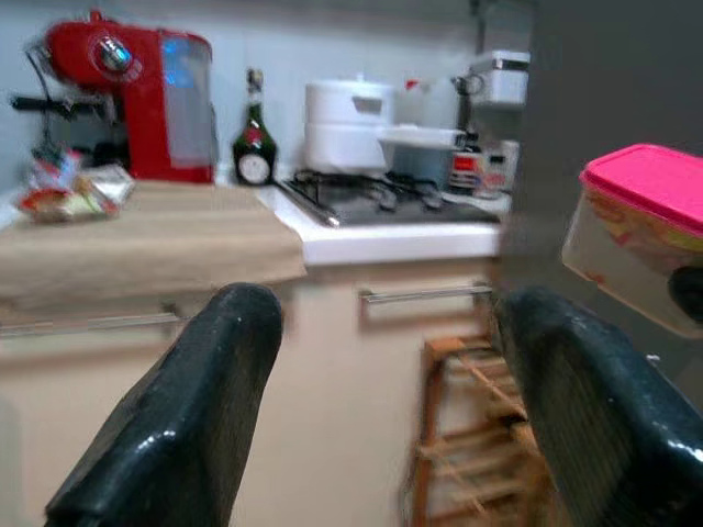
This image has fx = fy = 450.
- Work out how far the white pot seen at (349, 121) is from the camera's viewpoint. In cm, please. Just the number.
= 84.6
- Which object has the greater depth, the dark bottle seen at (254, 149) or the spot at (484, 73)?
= spot at (484, 73)
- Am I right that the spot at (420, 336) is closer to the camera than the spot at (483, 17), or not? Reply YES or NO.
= YES
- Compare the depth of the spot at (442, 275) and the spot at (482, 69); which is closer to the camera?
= spot at (442, 275)
